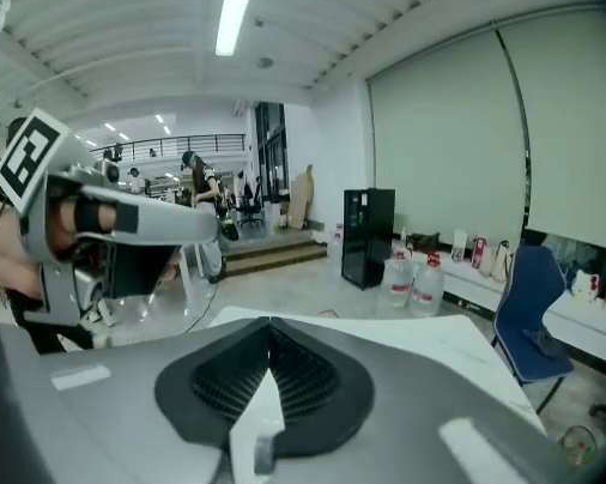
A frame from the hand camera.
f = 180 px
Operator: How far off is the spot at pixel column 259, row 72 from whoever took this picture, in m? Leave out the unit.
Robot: 2.07
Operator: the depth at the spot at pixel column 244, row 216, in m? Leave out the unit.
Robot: 4.62
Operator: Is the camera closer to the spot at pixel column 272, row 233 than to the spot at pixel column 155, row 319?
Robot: no
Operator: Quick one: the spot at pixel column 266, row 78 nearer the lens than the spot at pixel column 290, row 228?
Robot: yes
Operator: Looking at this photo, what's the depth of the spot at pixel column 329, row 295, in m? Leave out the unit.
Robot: 1.95
